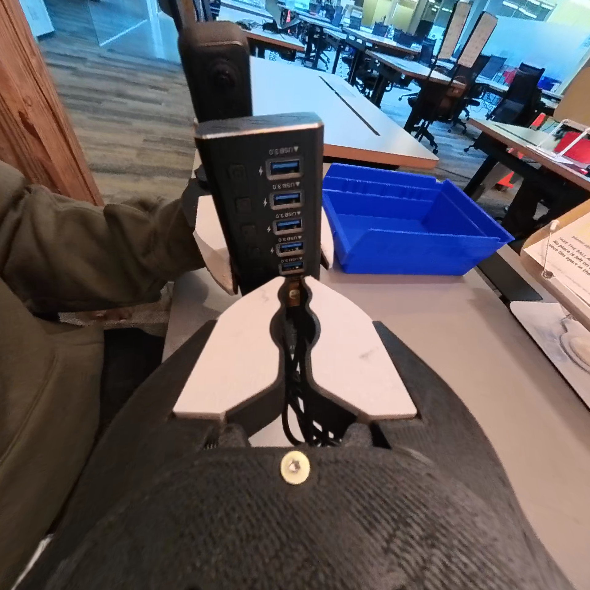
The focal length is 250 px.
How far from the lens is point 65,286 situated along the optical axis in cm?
29.1

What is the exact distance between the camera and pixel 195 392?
0.226 ft

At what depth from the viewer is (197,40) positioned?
0.15 m

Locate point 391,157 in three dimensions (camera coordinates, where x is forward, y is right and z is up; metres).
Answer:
(0.772, 0.300, 0.430)

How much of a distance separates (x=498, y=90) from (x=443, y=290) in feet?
18.37

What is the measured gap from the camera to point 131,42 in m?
3.94

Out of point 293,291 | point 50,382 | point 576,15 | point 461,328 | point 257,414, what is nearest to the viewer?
point 257,414

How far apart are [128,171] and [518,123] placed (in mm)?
4629

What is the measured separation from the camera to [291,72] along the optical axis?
1327 mm

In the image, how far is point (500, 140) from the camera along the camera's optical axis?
5.362 feet

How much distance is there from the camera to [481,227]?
47.4 cm

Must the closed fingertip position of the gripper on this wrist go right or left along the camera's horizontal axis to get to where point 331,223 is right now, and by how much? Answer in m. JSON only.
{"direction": "right", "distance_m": 0.066}

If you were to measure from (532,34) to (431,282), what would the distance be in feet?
23.29

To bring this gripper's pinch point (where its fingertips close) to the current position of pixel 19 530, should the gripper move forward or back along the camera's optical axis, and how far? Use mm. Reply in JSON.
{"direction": "forward", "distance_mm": 38}

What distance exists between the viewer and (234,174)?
103mm

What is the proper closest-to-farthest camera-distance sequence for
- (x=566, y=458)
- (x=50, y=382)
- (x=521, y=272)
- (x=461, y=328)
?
(x=50, y=382)
(x=566, y=458)
(x=461, y=328)
(x=521, y=272)

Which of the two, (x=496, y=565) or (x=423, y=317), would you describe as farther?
(x=423, y=317)

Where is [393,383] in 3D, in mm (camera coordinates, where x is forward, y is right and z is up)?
(72, 29, -26)

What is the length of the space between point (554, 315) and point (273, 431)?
56.5 centimetres

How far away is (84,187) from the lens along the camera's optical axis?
2.331 feet

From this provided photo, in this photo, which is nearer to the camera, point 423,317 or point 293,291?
point 293,291

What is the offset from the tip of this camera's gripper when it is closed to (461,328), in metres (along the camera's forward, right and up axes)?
(0.262, 0.273, -0.064)

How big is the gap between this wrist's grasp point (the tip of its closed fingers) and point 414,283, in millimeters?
383

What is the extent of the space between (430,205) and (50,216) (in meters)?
0.68

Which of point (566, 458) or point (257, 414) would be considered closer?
point (257, 414)

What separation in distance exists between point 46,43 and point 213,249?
552.1 cm

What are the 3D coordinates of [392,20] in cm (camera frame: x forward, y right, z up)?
(473.3, 186.6, 525.6)
